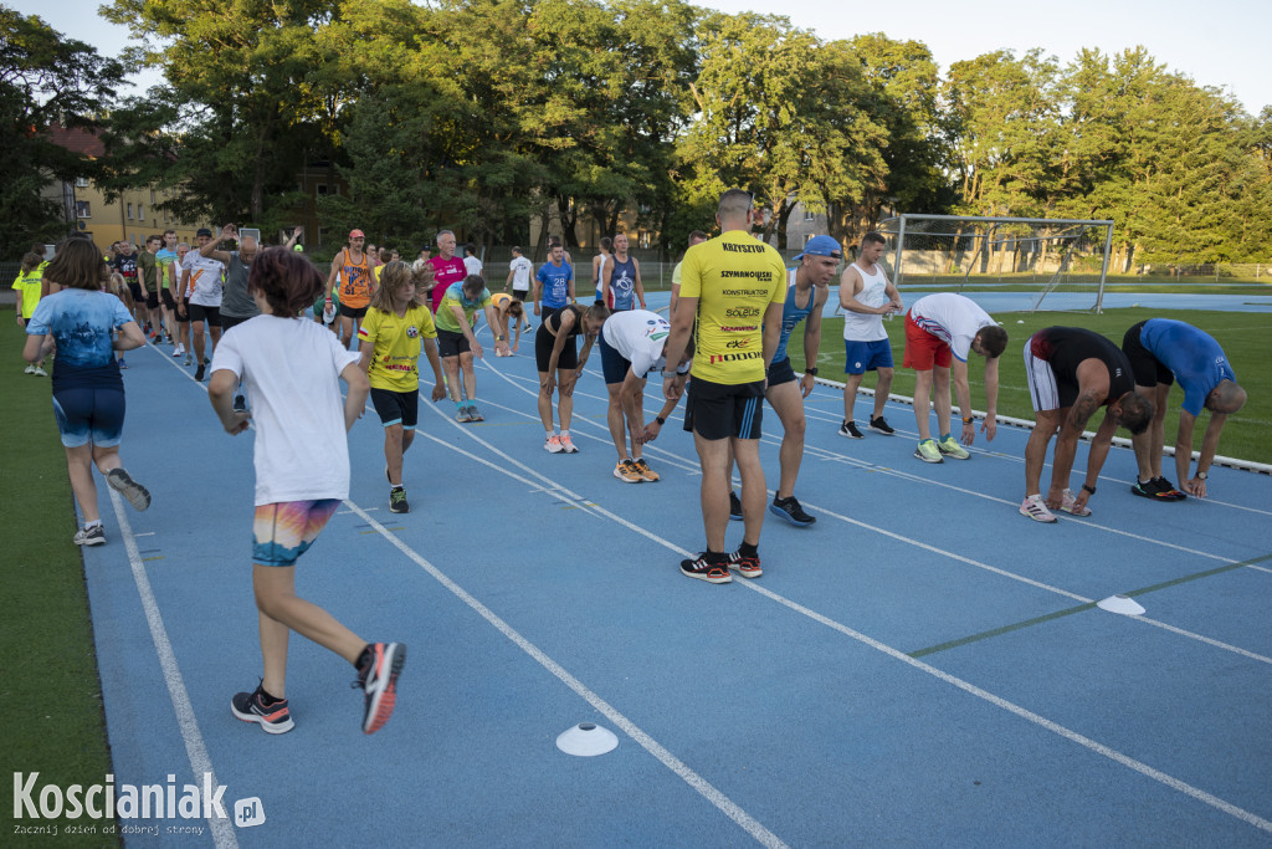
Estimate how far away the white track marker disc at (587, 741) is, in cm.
341.4
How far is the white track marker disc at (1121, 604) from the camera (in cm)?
489.5
